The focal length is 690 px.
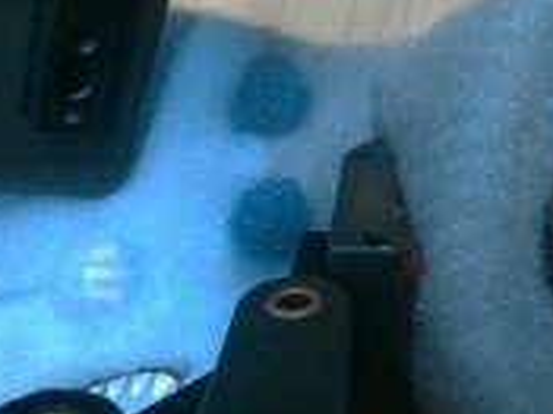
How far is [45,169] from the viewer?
0.097 meters

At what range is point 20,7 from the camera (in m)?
0.101

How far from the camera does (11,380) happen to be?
0.119 m

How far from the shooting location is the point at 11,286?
122 millimetres

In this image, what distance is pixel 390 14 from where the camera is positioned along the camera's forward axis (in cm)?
25.8

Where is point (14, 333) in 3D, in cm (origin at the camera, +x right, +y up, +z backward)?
(-4.1, -2.0, -11.9)

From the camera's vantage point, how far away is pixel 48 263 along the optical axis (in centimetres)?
12.0

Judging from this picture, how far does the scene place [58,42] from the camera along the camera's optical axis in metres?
0.099

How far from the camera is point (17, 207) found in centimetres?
12.4

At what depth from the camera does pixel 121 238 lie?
10.3 cm
